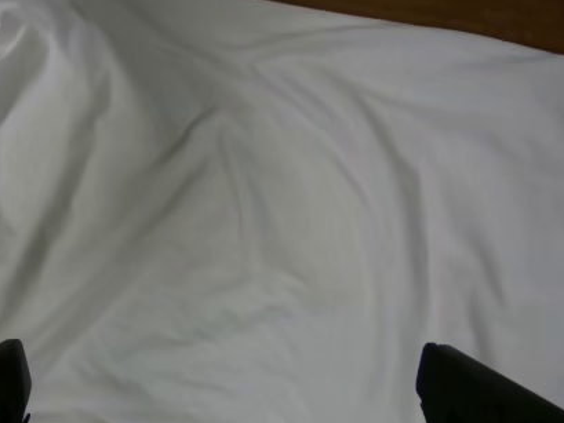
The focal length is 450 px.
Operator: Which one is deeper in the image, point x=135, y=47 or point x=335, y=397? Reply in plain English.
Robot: Point x=135, y=47 is the more distant one.
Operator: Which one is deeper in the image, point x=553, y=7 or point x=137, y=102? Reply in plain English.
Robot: Point x=137, y=102 is the more distant one.
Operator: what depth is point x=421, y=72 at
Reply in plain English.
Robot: Maybe 34.0 centimetres.
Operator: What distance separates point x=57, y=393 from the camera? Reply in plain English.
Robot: Its depth is about 37.3 centimetres.
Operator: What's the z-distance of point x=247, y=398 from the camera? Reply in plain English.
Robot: About 34.5 centimetres.
